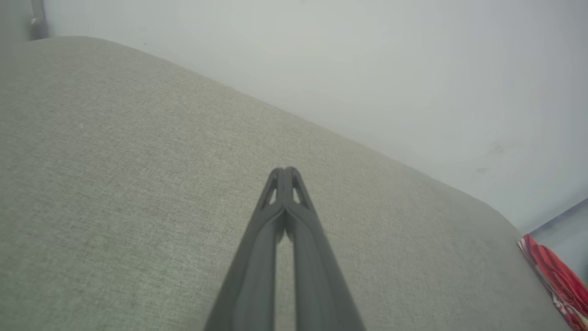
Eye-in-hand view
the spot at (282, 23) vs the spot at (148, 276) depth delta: 39.1 cm
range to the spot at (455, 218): 40.5 cm
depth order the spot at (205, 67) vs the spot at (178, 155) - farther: The spot at (205, 67)
